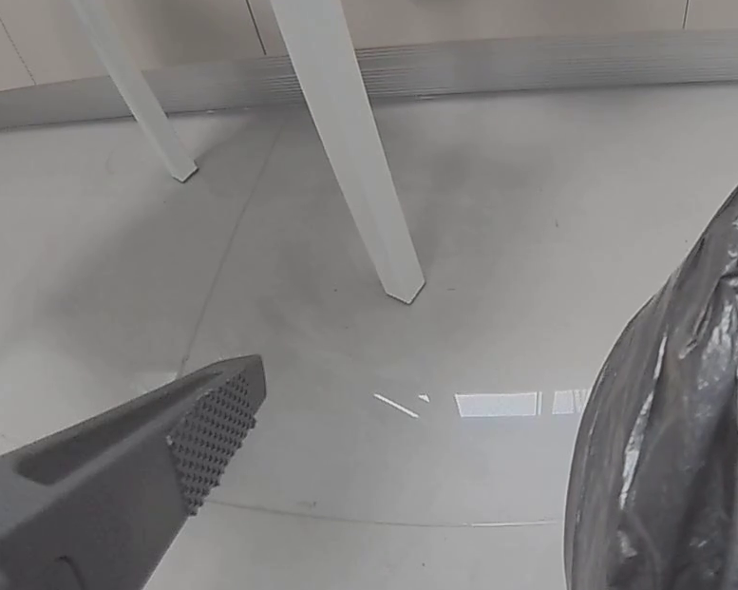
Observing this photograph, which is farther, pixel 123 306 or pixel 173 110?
pixel 173 110

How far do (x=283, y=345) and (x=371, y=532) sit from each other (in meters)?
0.166

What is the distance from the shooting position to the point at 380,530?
13.20 inches

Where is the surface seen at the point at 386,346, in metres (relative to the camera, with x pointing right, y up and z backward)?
(0.013, -0.041, -0.409)

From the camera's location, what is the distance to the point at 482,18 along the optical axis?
414mm

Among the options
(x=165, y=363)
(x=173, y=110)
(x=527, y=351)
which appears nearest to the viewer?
(x=527, y=351)

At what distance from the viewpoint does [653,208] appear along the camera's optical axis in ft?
1.336

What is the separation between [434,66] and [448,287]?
28.7cm

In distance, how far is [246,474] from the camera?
37.9 centimetres

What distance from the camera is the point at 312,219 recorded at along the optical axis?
19.86 inches

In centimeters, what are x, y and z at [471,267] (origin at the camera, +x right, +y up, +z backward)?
(8.8, 2.2, -42.8)

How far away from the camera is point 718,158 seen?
0.415 m

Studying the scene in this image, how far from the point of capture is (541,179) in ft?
1.512

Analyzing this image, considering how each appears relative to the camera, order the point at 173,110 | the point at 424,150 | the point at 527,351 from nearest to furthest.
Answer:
1. the point at 527,351
2. the point at 424,150
3. the point at 173,110

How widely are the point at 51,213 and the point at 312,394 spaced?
461mm

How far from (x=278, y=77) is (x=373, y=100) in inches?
5.08

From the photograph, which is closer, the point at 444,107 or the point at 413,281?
the point at 413,281

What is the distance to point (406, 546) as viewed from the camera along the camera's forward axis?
32.6cm

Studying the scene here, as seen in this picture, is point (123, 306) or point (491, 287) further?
point (123, 306)

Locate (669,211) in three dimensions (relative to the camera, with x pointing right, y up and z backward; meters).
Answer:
(0.276, 0.064, -0.400)

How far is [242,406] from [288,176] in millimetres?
468

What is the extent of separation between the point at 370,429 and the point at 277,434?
0.072 meters

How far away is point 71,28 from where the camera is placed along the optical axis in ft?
1.655
